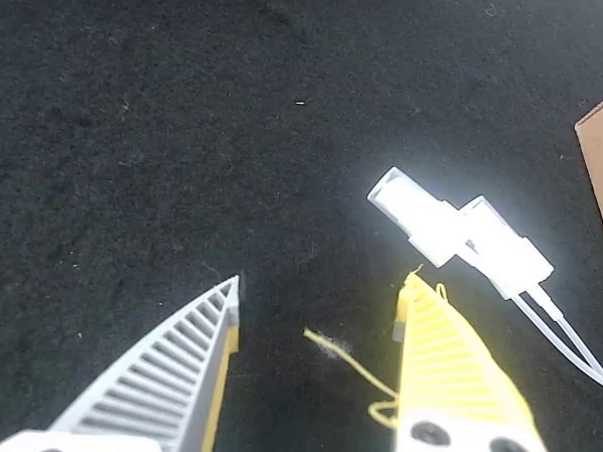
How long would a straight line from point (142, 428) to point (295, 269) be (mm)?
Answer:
100
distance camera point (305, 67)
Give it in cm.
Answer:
22
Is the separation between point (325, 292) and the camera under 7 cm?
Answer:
No.
